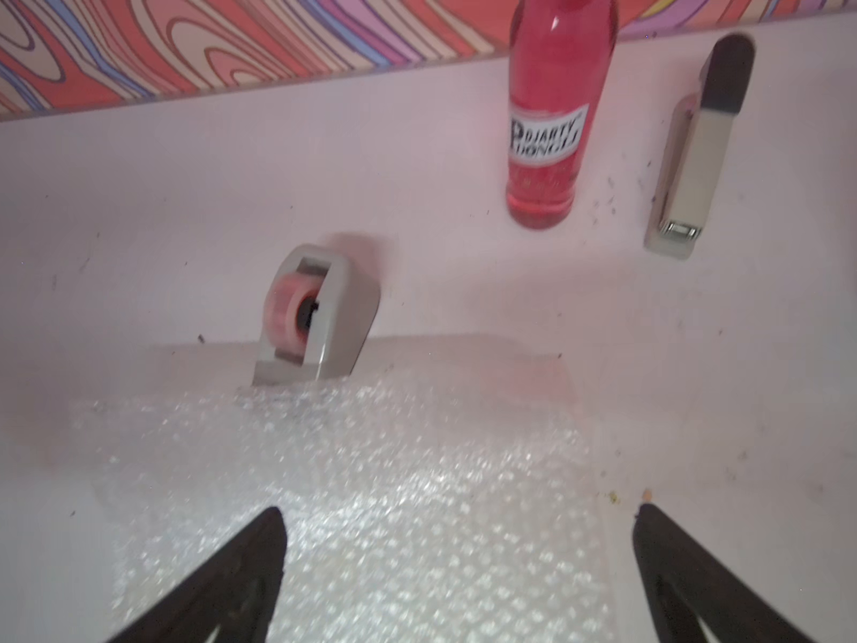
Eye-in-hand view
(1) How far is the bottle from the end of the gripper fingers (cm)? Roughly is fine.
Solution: About 20cm
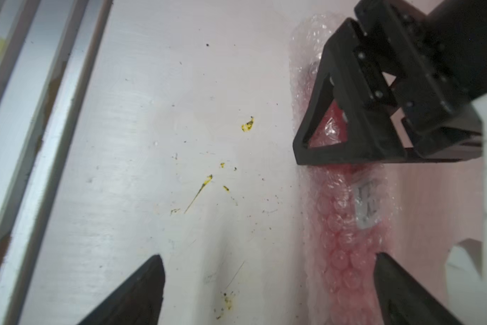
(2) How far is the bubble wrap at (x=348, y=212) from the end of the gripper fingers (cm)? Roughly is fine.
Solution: About 7cm
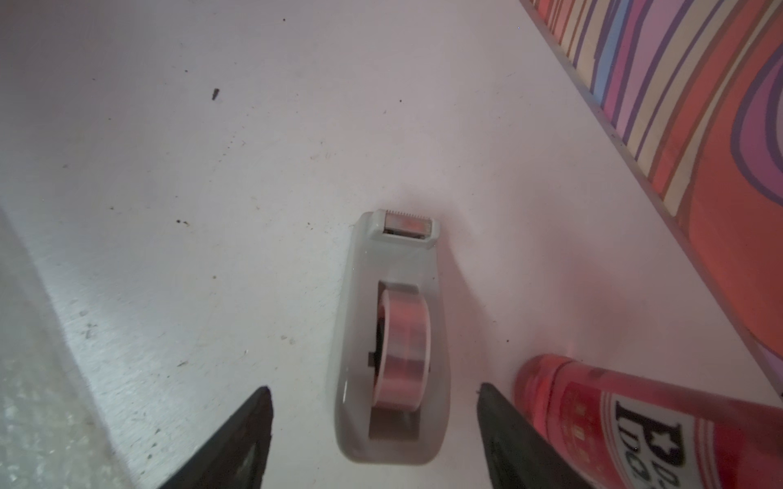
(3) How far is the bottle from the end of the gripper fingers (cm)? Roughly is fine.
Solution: About 10cm
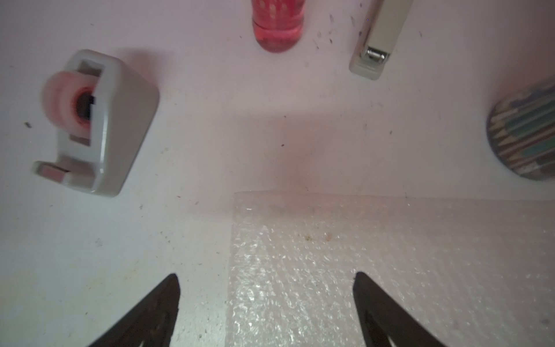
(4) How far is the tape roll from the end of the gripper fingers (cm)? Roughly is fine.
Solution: About 21cm
